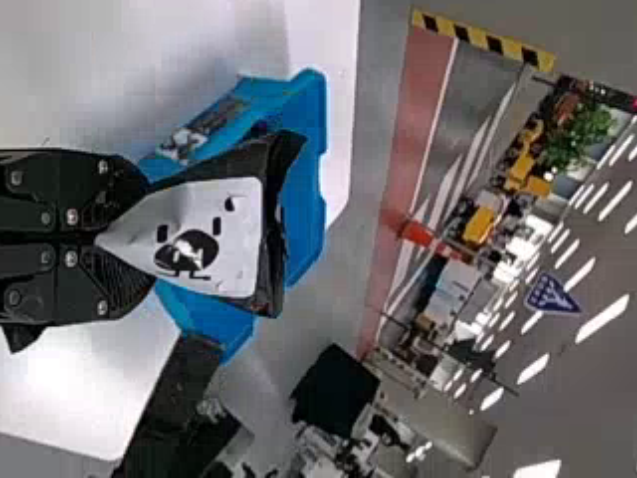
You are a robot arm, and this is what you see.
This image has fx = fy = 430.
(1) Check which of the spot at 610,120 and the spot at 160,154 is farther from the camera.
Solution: The spot at 610,120
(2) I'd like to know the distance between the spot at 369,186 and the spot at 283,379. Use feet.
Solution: 6.8 feet
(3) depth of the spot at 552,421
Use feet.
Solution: 16.5 feet
